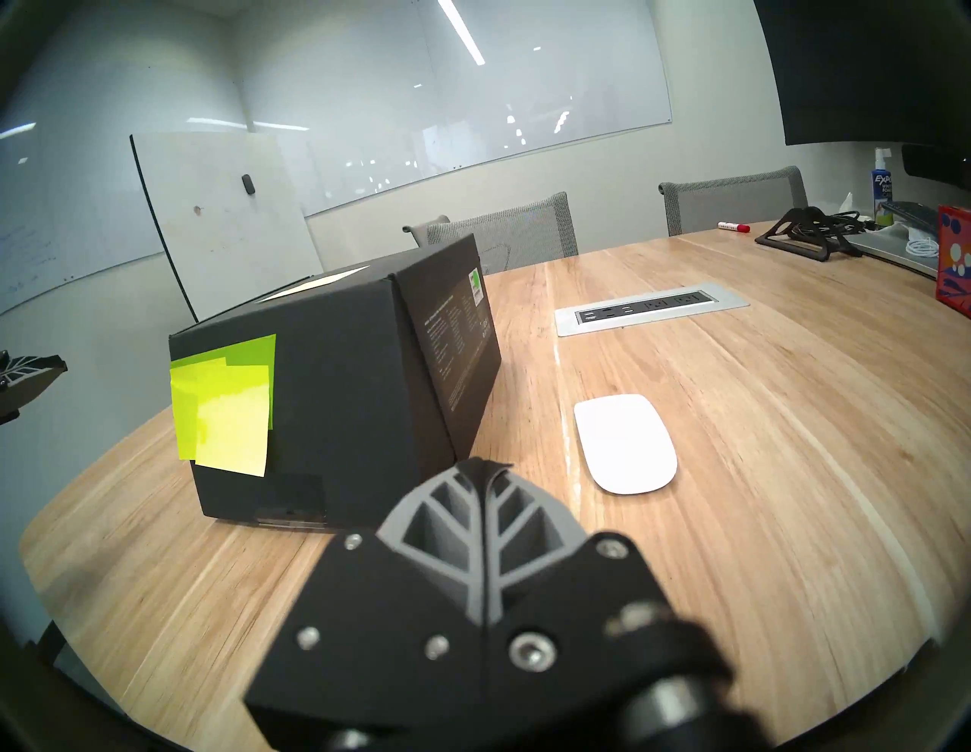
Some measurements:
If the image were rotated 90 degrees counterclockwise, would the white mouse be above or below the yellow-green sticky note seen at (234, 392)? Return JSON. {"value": "above"}
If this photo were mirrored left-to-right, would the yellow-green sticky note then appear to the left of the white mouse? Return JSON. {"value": "no"}
